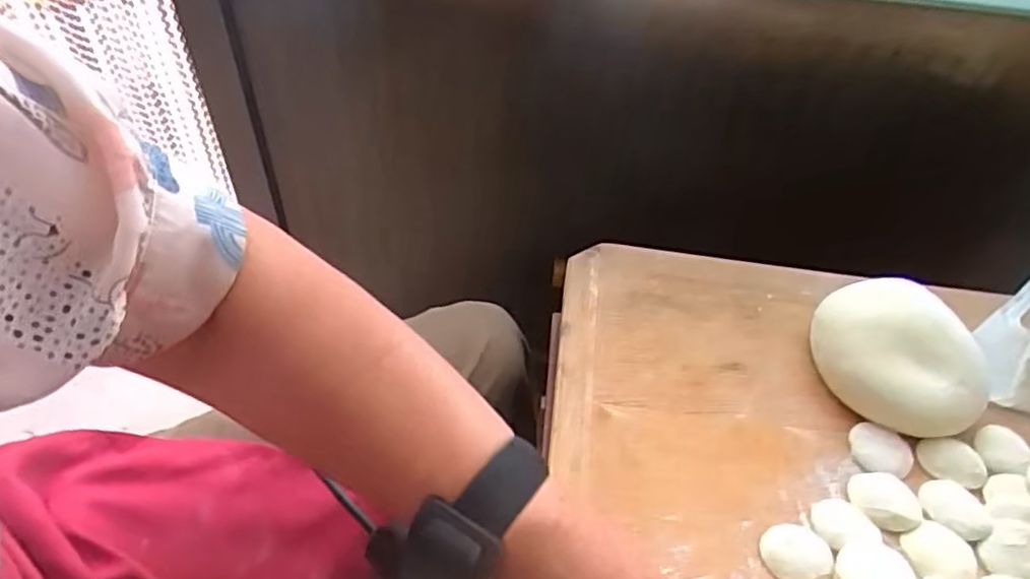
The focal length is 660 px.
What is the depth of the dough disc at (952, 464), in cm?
44.6
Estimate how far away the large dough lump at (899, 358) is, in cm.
47.7
